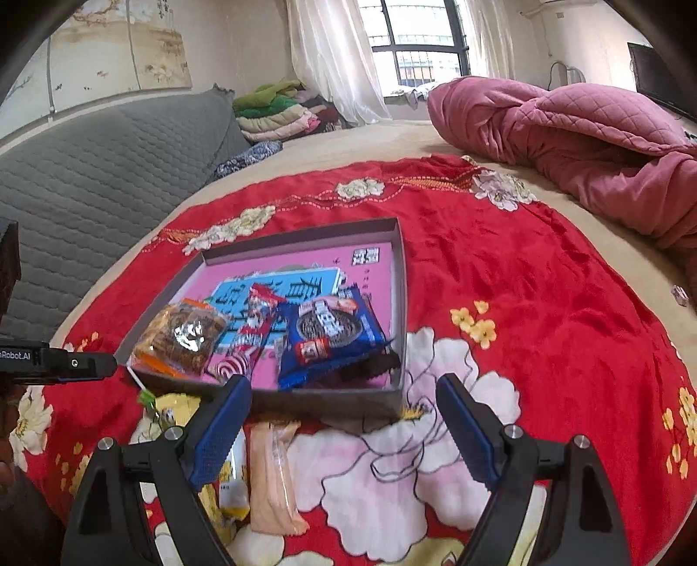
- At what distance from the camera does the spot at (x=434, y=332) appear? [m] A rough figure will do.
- I'd say 0.20 m.
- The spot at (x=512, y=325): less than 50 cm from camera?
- yes
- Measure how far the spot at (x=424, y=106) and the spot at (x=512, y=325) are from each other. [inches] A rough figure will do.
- Roughly 114 in in a straight line.
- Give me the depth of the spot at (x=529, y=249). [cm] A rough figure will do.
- It's about 25 cm away.
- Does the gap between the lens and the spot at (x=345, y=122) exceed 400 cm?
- no
